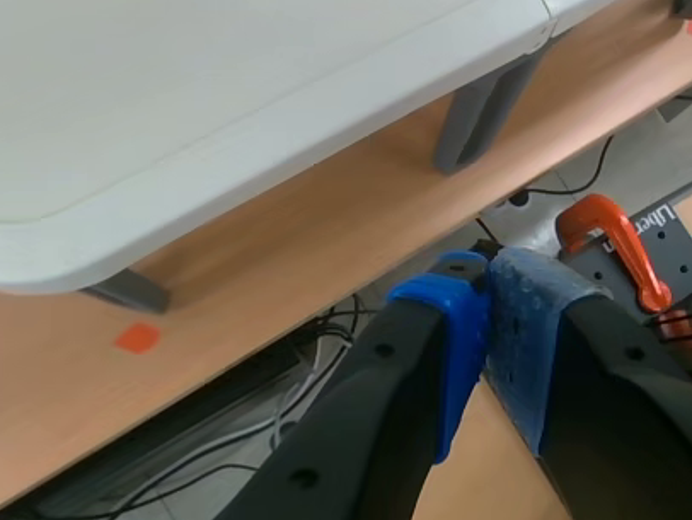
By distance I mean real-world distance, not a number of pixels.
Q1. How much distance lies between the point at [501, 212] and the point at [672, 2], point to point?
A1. approximately 674 mm

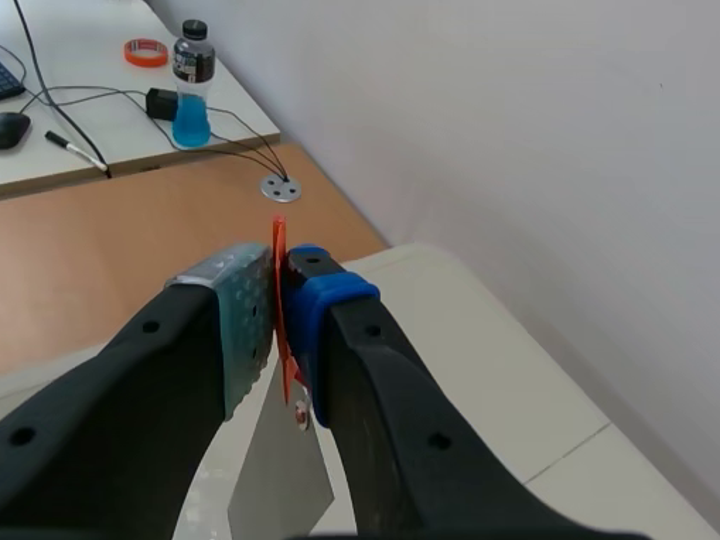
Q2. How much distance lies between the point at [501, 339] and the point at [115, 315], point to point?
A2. approximately 500 mm

